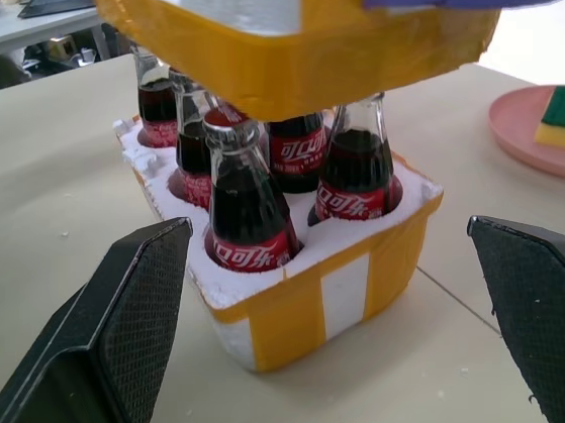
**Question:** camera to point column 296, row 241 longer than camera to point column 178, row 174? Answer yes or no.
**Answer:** no

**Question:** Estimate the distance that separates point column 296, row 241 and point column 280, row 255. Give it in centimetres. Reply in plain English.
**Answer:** About 1.9 centimetres.

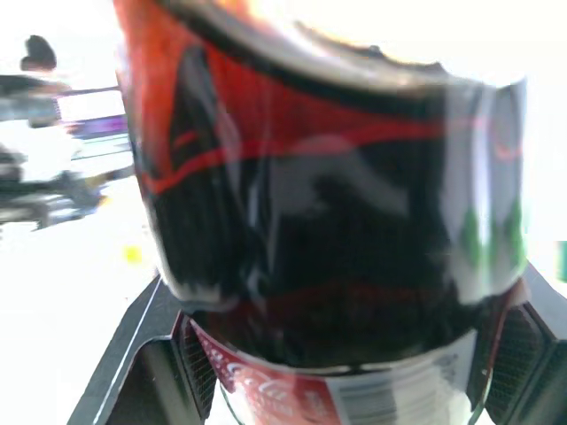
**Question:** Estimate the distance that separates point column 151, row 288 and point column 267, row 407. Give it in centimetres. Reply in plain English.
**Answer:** About 3.2 centimetres.

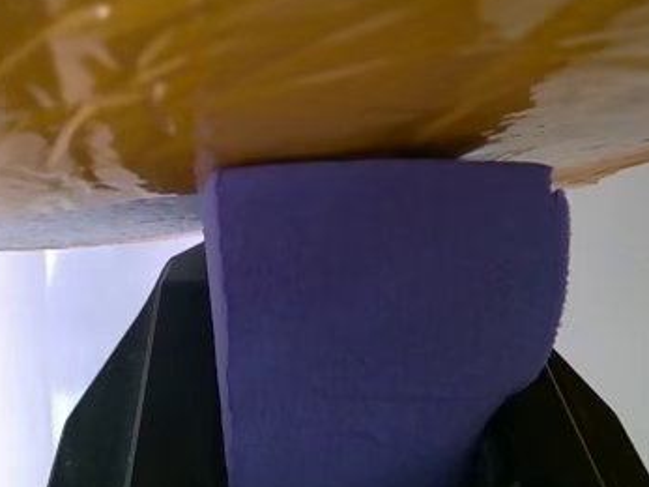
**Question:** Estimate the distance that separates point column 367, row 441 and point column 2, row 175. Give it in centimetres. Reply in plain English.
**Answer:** About 3.9 centimetres.

